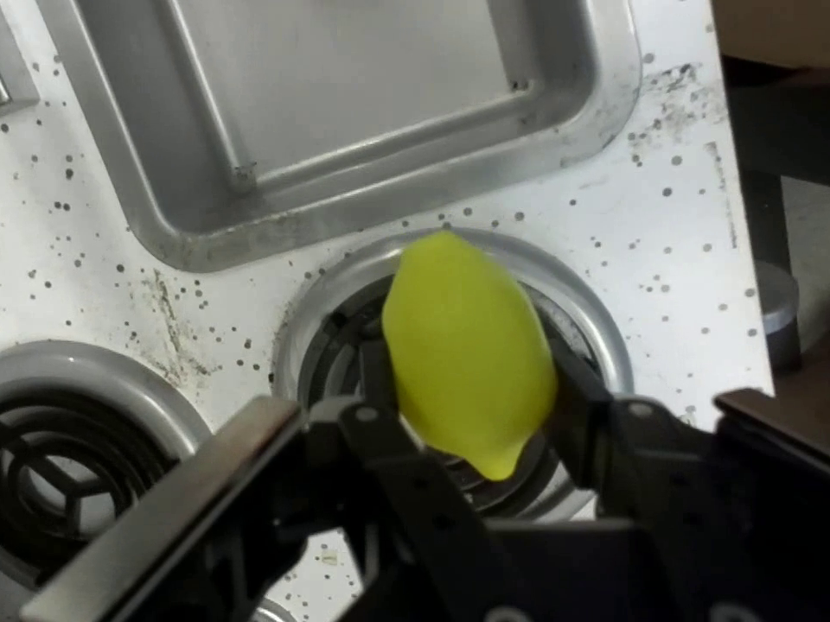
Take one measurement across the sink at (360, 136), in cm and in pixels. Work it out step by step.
Physical size ~ 18.5 cm
Edges: (93, 136), (615, 136)
Size in pixels = 615 - 93 = 522 px
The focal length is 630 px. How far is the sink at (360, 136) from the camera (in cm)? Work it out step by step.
Distance from the camera = focal length * physical size / size in pixels = 630 * 18.5 / 522 = 22.3 cm
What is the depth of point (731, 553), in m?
0.080
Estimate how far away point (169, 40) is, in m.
0.264
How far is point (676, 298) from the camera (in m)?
0.229
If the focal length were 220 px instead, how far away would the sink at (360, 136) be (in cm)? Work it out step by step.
Distance from the camera = focal length * physical size / size in pixels = 220 * 18.5 / 522 = 7.8 cm
